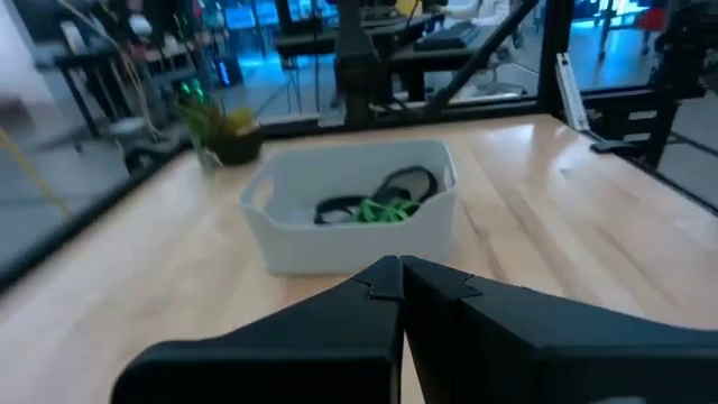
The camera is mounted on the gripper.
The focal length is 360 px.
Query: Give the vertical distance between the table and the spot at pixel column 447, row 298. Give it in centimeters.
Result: 16.9 centimeters
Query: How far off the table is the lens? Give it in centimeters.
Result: 22.4 centimeters
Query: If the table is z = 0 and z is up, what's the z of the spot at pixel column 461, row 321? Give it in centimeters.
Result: 16.8 centimeters
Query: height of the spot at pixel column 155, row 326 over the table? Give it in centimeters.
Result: 0.0 centimeters
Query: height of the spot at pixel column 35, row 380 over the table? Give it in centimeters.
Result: 0.0 centimeters
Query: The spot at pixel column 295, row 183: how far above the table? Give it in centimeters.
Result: 3.9 centimeters
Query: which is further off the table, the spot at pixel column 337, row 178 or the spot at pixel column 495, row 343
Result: the spot at pixel column 495, row 343
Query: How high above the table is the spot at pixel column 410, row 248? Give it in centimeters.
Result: 3.0 centimeters
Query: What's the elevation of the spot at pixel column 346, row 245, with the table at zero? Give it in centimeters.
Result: 3.7 centimeters
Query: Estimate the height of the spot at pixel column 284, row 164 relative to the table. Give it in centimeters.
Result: 6.7 centimeters
